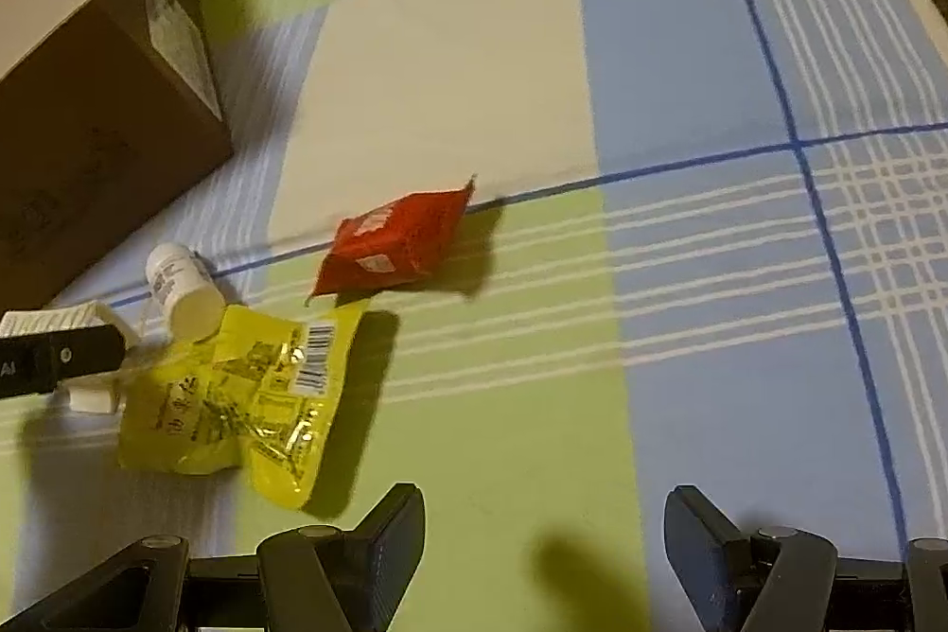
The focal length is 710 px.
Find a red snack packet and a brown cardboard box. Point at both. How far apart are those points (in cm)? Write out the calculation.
Red snack packet: pixel (391, 246), depth ≈ 23.9 cm
Brown cardboard box: pixel (60, 110), depth ≈ 25.0 cm
Difference in the image plane ≈ 17.7 cm
Depth difference = 25.0 - 23.9 = 1.1 cm
Straight-line distance = √(difference in the image plane² + depth difference²) = √(17.7² + 1.1²) = 17.7 cm
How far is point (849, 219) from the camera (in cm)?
22.8
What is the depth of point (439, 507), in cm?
22.3
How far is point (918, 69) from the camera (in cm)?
24.5
